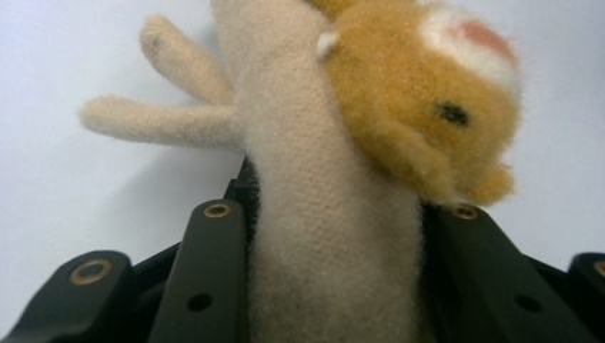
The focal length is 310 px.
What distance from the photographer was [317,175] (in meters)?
0.069

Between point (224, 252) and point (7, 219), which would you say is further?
point (7, 219)

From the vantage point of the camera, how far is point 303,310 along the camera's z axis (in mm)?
68

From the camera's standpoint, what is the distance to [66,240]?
12.9 centimetres

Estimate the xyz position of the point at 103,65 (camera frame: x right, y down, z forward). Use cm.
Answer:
(-9.8, -5.3, 15.2)

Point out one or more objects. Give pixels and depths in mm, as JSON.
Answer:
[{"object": "plush toy", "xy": [343, 177], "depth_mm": 69}]

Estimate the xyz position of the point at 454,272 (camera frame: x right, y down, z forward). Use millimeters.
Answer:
(32, 21, 65)

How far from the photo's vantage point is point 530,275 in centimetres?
5.8

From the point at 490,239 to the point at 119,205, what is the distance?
0.453 feet

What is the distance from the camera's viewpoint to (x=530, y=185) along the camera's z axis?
0.143m

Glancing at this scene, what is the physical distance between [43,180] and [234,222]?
11.6 cm

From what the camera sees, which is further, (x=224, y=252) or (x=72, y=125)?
(x=72, y=125)

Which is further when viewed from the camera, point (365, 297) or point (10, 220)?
point (10, 220)

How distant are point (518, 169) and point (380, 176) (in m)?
0.113

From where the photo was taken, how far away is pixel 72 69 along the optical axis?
150 mm

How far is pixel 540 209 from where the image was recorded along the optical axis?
0.140m

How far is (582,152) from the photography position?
0.487ft

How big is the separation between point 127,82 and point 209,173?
0.206 ft
